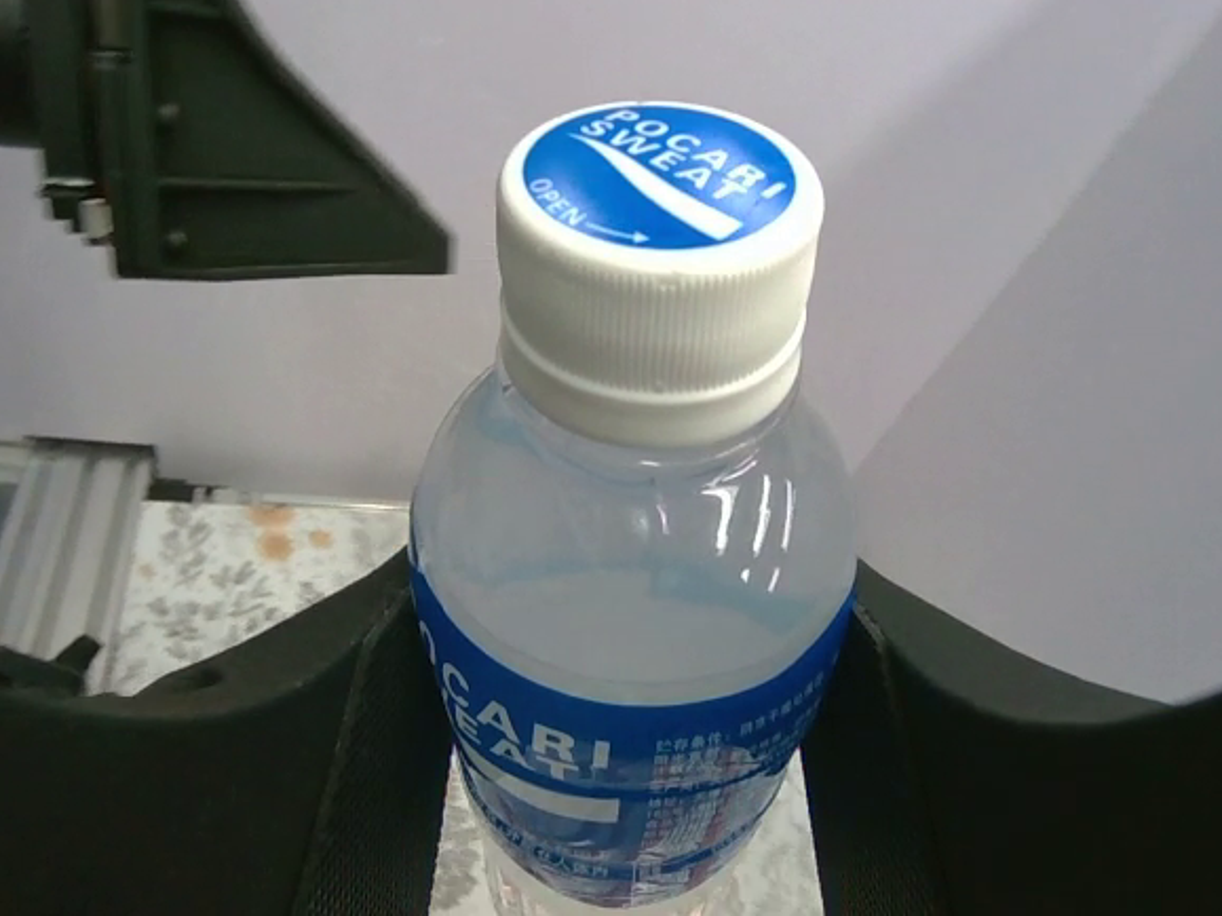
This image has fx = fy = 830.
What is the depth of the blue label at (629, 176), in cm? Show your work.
Physical size ≈ 2.4 cm
Edge pixels: (524, 176), (794, 176)
Size in the image = 794 - 524 = 270 px
Distance = focal length · physical size / size in the image = 830 · 2.4 / 270 = 7.4 cm
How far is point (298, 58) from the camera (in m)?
0.513
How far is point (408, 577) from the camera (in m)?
0.107
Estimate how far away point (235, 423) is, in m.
0.719
